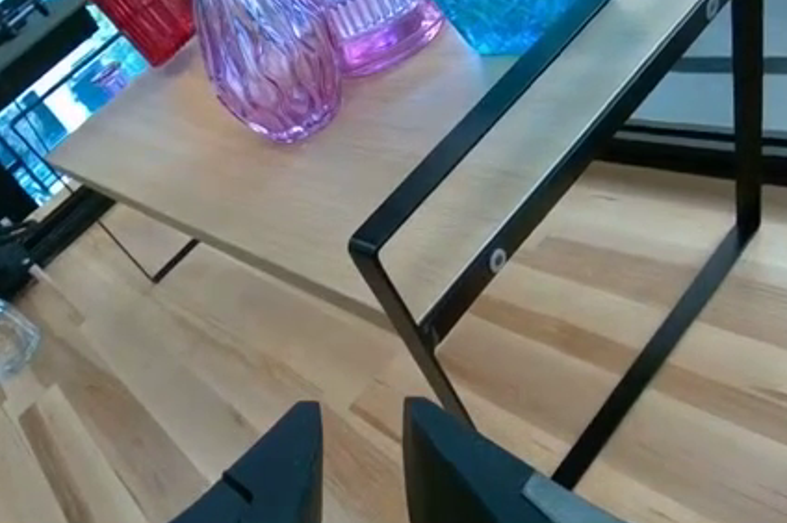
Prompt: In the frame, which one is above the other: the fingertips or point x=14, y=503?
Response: In the frame, the fingertips are above point x=14, y=503.

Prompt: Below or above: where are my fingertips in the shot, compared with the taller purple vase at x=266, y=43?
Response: In the shot, the fingertips are below the taller purple vase at x=266, y=43.

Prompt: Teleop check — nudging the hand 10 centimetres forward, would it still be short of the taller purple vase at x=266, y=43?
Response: yes

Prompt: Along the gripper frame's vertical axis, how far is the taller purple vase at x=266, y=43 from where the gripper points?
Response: The gripper's vertical error to the taller purple vase at x=266, y=43, expressed in its own frame, is 7.6 centimetres up.

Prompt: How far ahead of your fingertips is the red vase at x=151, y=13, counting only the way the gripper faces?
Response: The approach-axis offset between the TCP and the red vase at x=151, y=13 is 37.8 centimetres.

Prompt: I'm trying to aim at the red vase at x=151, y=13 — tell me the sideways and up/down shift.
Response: The horizontal and vertical correction to target the red vase at x=151, y=13 is 12.0 centimetres to the left and 11.1 centimetres up.

